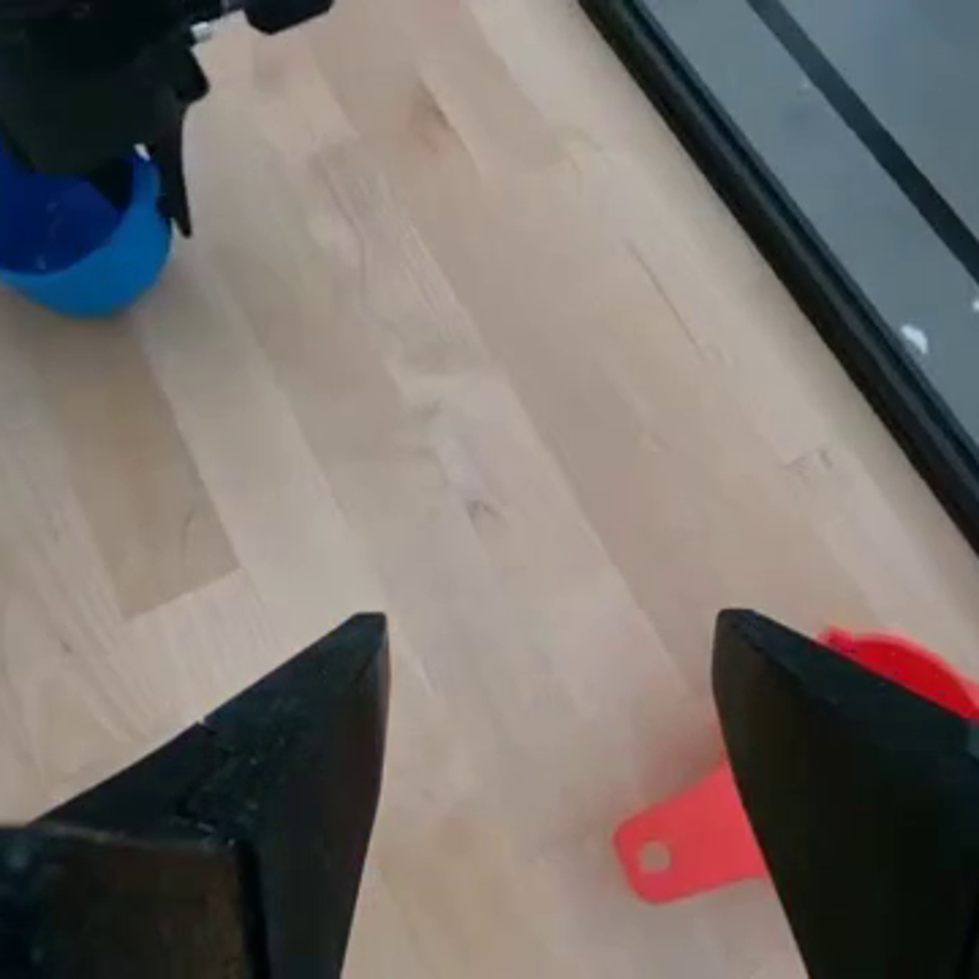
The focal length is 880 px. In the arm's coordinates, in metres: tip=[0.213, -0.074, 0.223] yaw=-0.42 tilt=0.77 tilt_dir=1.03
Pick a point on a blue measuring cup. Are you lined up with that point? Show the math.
Blue measuring cup: pixel (74, 248)
Spot straight below the gripper: (420, 799)
Offset right in the image ≈ -0.152 m
Offset up in the image ≈ 0.216 m
Image right, in the arm's axes = (cos(yaw), sin(yaw)) = (cos(-0.42), sin(-0.42)) = (0.913, -0.408)
Image up, in the arm's axes = (-sin(yaw), cos(yaw)) = (0.408, 0.913)
Move = offset right × image right + offset up × image up = -0.152 × (0.913, -0.408) + 0.216 × (0.408, 0.913) = (-0.051, 0.259) m
Goal = tip + move = (0.213, -0.074) + (-0.051, 0.259) = (0.162, 0.185) m
Distance to move = √((-0.051)² + 0.259²) = 0.264 m
Lined up (within 0.02 m)? 0.264 ≥ 0.02, so no
